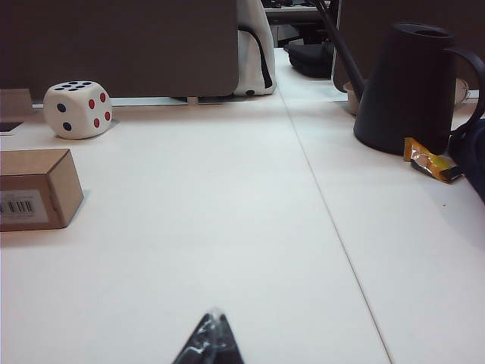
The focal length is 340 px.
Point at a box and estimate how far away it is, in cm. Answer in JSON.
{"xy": [41, 192], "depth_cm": 35.4}
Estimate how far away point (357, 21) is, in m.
0.665
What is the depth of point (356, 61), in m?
0.700
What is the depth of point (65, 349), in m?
0.250
